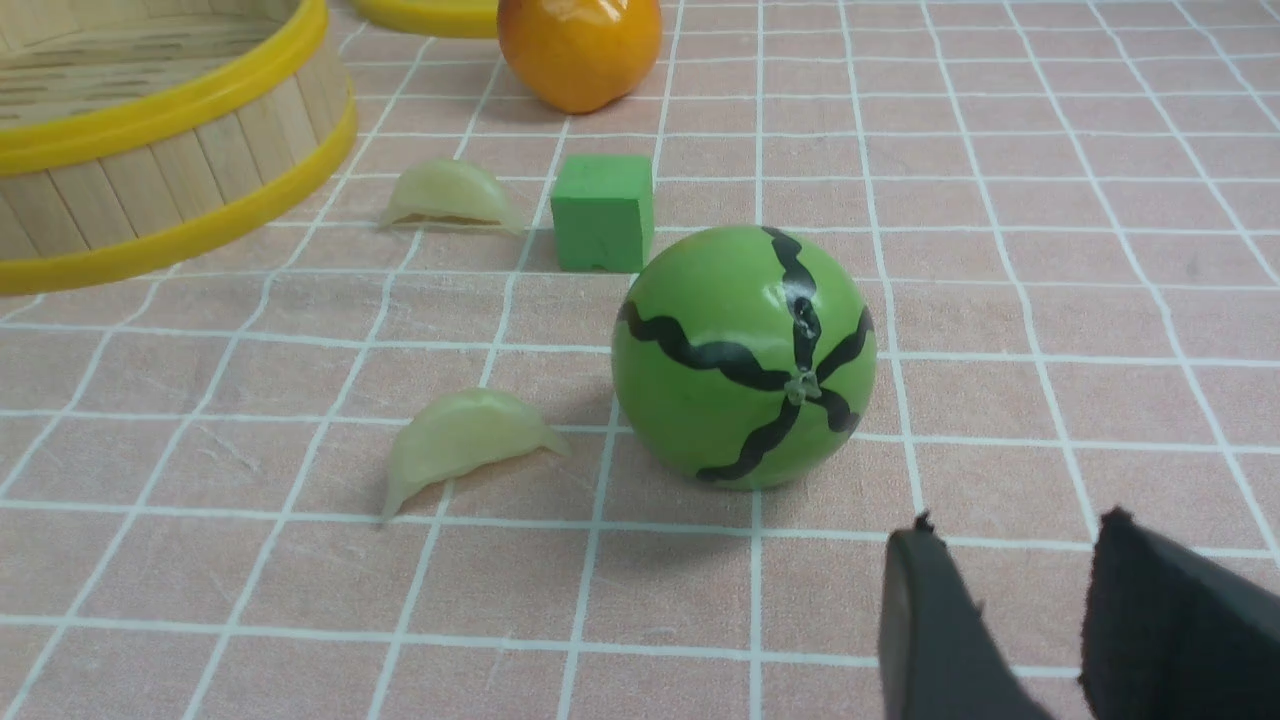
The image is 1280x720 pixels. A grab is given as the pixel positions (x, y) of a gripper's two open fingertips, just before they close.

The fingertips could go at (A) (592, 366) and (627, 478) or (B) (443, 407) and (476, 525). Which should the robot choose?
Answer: B

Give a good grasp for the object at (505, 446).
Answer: [[464, 543], [511, 384]]

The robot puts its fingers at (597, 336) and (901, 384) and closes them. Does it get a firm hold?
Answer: Yes

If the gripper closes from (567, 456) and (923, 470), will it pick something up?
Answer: No

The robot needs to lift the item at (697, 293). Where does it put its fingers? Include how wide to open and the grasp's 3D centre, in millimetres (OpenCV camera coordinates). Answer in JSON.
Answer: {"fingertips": [[586, 356], [908, 363]], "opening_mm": 90, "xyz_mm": [24, -5, 255]}

